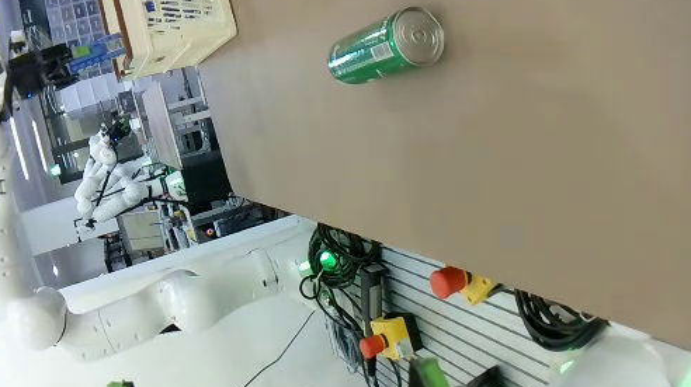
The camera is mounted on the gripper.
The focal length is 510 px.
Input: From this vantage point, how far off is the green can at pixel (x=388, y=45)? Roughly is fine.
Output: Approximately 0.40 m.
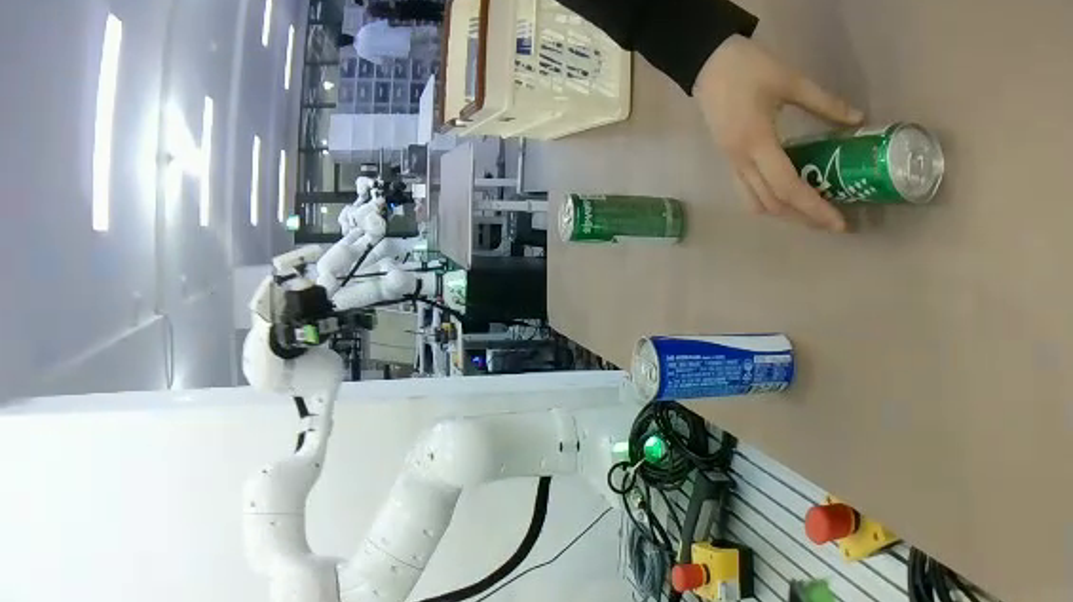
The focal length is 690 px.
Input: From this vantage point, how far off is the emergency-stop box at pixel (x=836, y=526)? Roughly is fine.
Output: Approximately 0.60 m.
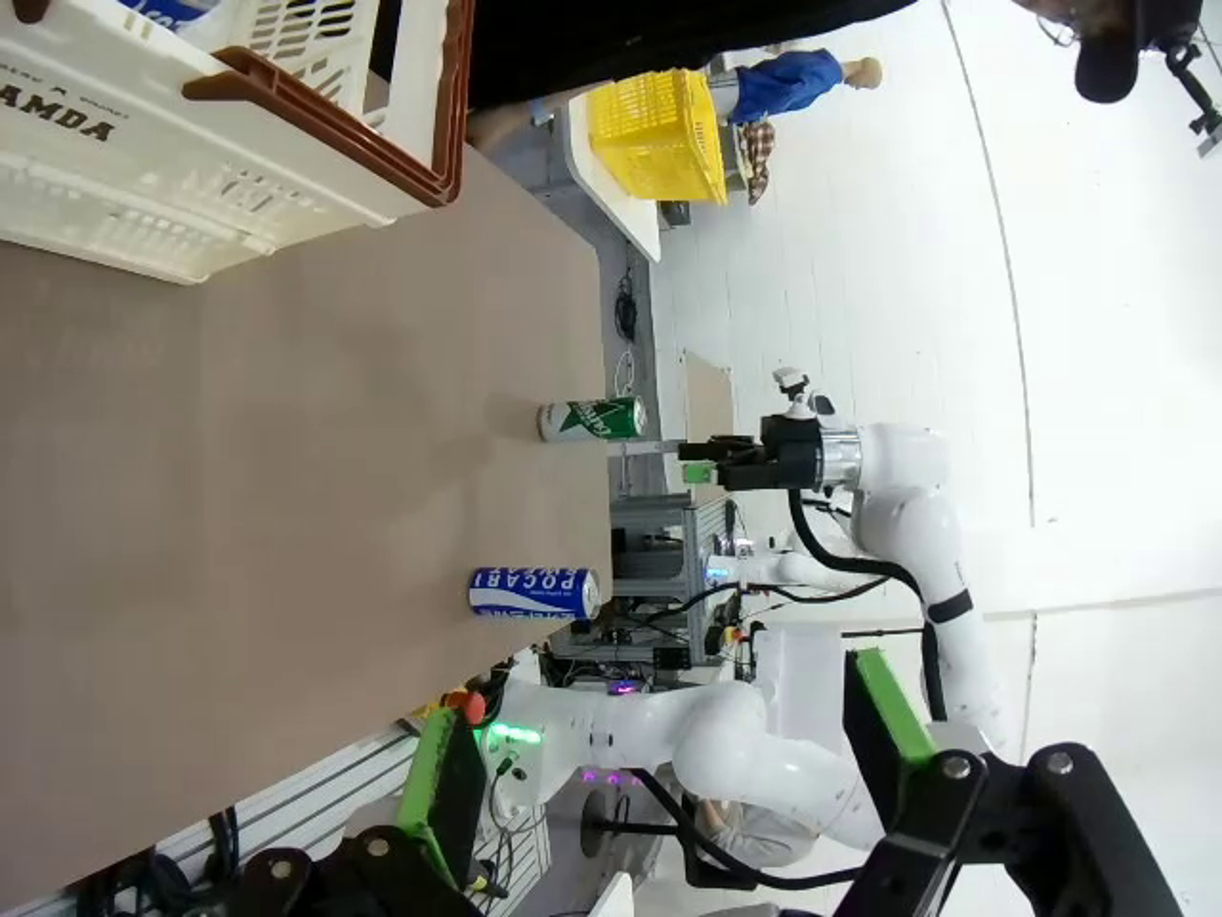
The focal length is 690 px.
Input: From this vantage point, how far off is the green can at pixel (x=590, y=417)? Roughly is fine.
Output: Approximately 0.87 m.
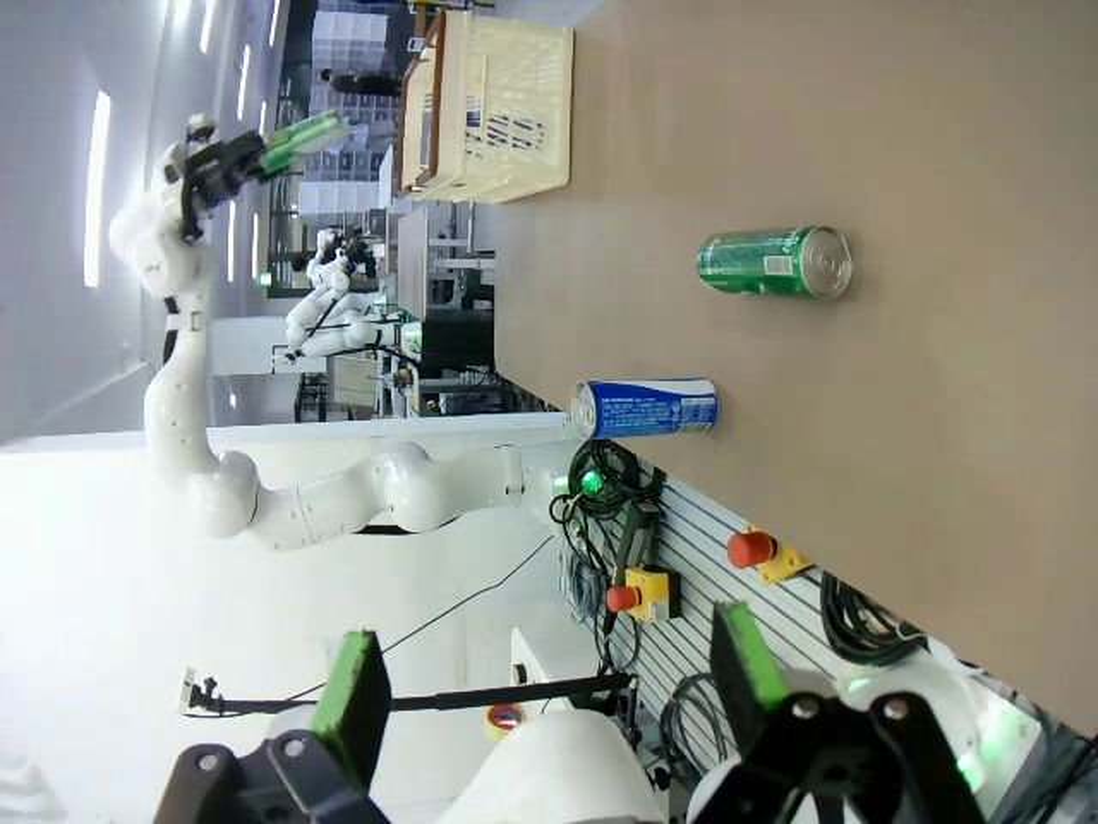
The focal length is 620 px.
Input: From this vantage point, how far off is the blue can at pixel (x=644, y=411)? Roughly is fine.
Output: Approximately 0.54 m.
